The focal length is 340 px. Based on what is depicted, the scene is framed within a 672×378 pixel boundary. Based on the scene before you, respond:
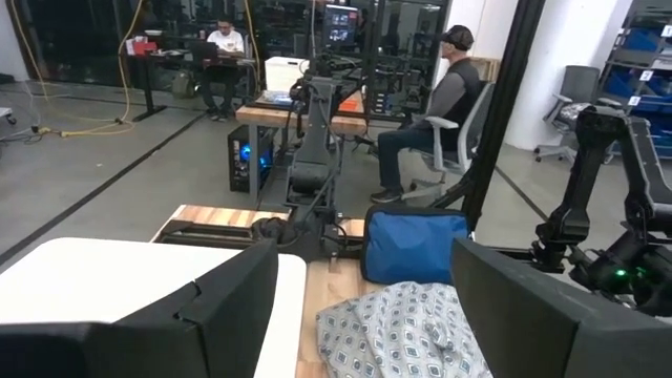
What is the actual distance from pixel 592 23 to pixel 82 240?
476.0 centimetres

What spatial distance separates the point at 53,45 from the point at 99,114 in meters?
1.106

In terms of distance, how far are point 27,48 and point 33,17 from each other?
375 millimetres

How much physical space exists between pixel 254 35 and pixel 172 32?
952mm

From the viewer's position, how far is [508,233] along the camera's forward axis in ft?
8.568

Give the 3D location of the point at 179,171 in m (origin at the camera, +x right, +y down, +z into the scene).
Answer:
(-1.379, -0.178, 2.935)

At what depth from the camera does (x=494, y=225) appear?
2706 millimetres

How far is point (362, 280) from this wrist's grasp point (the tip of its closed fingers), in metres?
0.707

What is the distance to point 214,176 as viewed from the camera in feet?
9.567

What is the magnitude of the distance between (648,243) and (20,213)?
3.103 metres

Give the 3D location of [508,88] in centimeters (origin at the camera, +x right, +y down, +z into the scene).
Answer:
(33.8, -20.5, 67.0)

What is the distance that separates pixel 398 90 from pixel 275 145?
3.673 feet

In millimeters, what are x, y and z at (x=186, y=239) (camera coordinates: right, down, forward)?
(-379, 119, 846)

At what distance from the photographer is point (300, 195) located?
22.86 inches

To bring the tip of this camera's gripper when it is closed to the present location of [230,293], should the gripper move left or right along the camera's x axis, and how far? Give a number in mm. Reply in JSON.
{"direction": "left", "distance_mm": 32}

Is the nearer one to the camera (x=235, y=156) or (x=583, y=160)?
(x=583, y=160)

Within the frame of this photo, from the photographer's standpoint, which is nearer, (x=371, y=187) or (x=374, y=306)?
(x=374, y=306)

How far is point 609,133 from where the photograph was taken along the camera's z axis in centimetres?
68.3

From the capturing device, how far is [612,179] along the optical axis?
3.774 metres

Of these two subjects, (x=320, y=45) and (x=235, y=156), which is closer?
(x=235, y=156)

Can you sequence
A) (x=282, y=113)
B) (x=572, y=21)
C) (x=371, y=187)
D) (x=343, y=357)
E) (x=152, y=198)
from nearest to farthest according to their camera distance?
(x=343, y=357) < (x=282, y=113) < (x=152, y=198) < (x=371, y=187) < (x=572, y=21)

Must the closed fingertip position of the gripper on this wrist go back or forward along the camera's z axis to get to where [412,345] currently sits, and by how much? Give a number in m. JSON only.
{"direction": "forward", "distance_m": 0.417}

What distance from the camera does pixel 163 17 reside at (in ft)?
12.936

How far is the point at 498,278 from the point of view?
81mm

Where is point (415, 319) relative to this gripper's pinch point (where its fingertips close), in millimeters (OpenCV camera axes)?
(120, 196, 461)

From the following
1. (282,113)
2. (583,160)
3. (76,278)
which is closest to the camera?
(76,278)

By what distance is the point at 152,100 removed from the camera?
4158 mm
